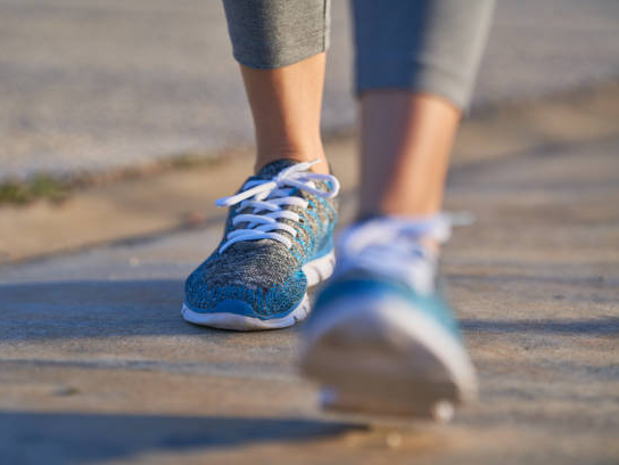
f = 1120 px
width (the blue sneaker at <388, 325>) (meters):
0.097
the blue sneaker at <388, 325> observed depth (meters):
0.721
